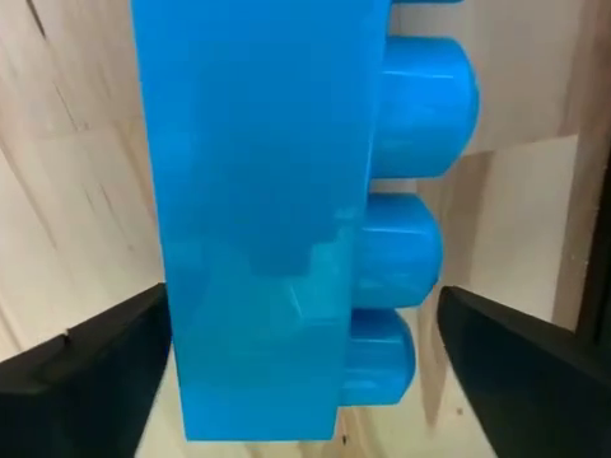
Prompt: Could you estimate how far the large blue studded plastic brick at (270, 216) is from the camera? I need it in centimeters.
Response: 7.4

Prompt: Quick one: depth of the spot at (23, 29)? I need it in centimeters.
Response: 8.6

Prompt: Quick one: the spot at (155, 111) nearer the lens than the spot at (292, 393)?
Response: yep

